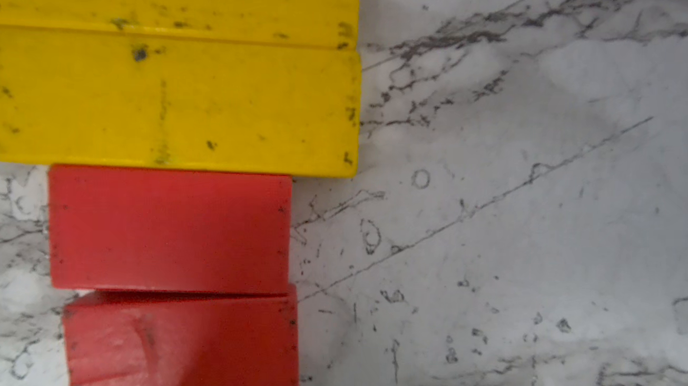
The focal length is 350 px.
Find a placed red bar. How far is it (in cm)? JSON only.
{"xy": [144, 231], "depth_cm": 9.0}
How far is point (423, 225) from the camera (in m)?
0.110
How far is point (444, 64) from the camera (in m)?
0.106
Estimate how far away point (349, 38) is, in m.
0.089
